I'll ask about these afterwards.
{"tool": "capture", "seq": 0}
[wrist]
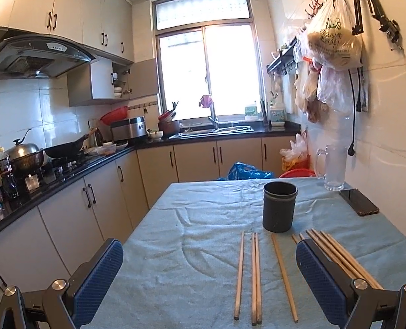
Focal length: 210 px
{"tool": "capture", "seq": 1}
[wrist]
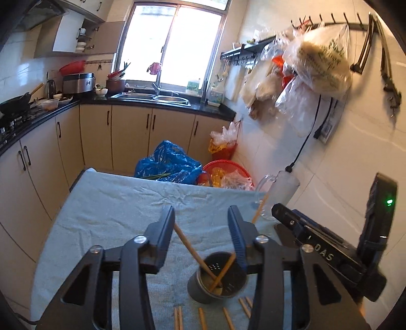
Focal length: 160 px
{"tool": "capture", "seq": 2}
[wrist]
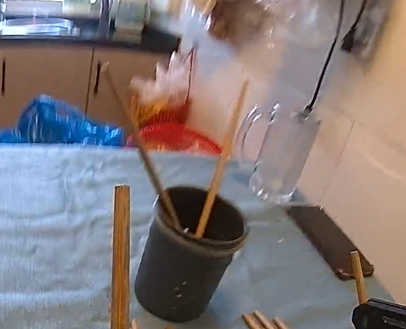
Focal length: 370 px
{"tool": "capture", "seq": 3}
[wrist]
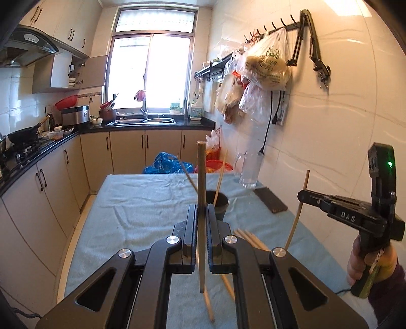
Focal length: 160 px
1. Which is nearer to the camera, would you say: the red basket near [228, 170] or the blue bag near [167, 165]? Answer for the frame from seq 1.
The blue bag.
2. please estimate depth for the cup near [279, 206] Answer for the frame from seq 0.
0.419 m.
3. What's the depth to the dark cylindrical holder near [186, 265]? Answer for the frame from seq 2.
0.287 m.
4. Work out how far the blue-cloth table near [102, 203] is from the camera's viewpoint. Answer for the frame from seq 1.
0.347 m.
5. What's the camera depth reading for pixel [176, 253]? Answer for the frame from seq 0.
0.404 m.
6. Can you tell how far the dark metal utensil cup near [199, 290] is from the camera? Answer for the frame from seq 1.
0.192 m.
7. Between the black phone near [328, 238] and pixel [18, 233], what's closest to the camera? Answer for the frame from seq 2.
Pixel [18, 233].
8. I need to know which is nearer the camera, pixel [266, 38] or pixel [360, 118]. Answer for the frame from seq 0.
Pixel [360, 118].
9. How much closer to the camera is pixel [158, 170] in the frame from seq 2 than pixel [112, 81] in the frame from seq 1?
0.613 m.
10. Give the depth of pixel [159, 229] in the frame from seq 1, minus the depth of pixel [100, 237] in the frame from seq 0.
-1.060 m.
